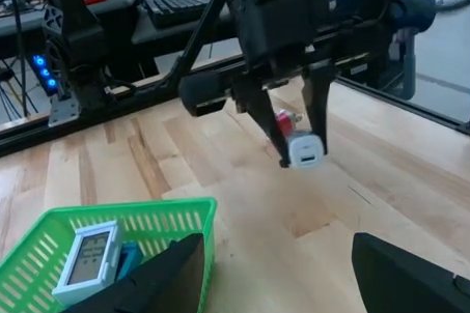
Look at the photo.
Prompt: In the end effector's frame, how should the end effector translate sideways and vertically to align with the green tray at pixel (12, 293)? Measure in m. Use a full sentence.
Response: In the end effector's frame, pointing the fingers straight at the green tray at pixel (12, 293) calls for a shift of 0.178 m to the left and 0.096 m down.

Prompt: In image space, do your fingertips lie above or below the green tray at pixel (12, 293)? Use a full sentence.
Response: In the 2D image, the fingertips are above the green tray at pixel (12, 293).

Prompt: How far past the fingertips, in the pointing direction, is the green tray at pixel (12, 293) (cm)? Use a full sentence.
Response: The along-axis distance from the fingertips to the green tray at pixel (12, 293) works out to 9.8 cm.

